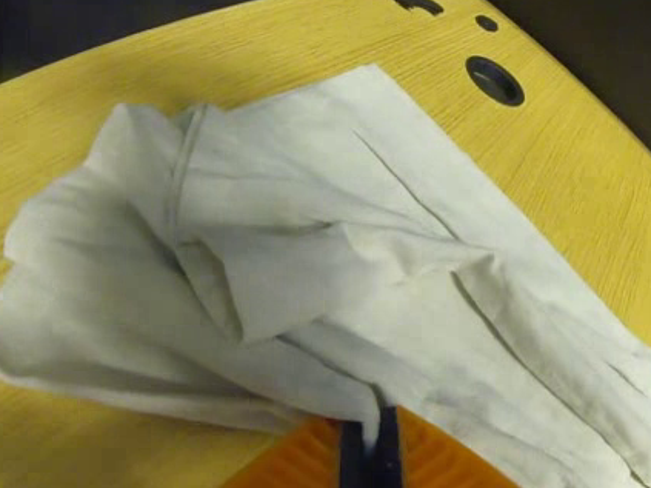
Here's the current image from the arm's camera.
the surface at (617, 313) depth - 10.5 inches
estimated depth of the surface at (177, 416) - 5.9 inches
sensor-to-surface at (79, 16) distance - 16.6 inches
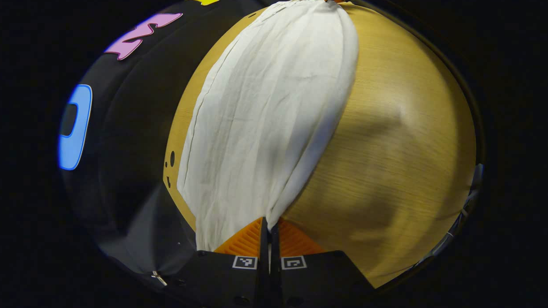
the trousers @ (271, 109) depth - 6.2 inches
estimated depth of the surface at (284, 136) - 5.7 inches
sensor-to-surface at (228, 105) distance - 8.1 inches
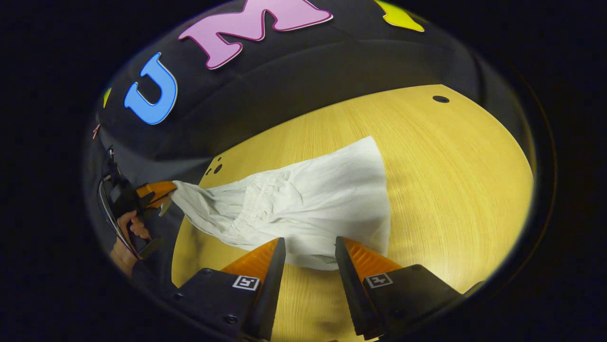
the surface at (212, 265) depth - 9.3 inches
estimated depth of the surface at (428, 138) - 8.0 inches
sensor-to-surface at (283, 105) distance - 16.9 inches
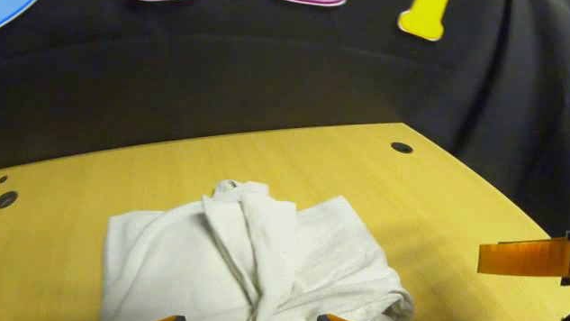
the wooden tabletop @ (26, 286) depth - 8.5 inches
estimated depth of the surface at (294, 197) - 18.1 inches
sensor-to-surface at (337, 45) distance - 20.4 inches
